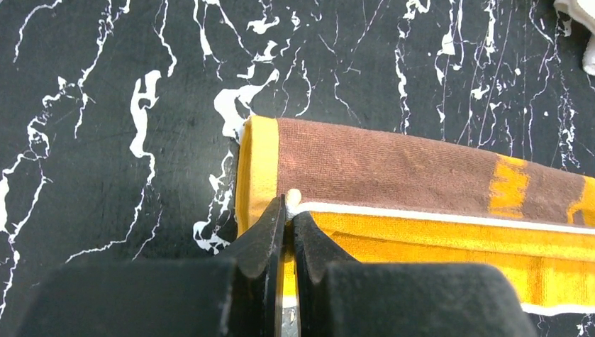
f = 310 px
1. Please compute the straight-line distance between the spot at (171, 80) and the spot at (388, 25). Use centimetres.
16.7 centimeters
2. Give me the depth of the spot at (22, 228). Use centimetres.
15.1 centimeters
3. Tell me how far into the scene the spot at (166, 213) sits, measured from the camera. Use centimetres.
17.3 centimeters
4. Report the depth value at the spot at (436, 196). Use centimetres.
21.6 centimeters
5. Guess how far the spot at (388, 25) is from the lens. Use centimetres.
23.8 centimeters
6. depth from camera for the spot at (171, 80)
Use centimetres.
18.2 centimeters
